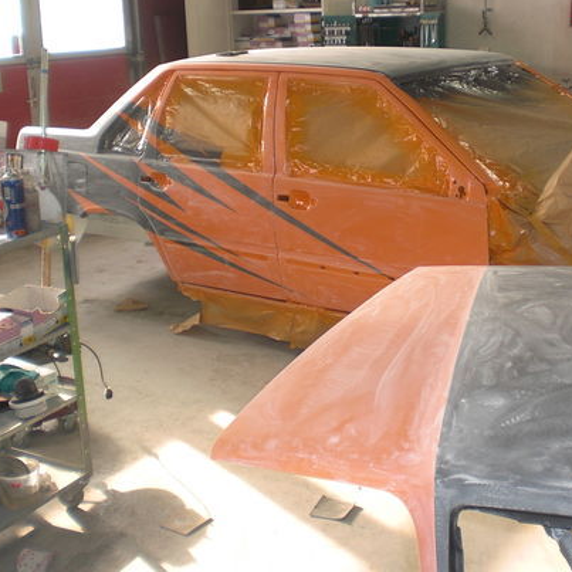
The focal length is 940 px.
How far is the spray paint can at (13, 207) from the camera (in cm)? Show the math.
Edge pixels: (11, 171), (16, 237)
Real size: about 20.0 cm
Size in pixels = sqrt((16 - 11)^2 + (237 - 171)^2) = 66 px
Depth = focal length * real size / size in pixels = 940 * 20.0 / 66 = 284.8 cm
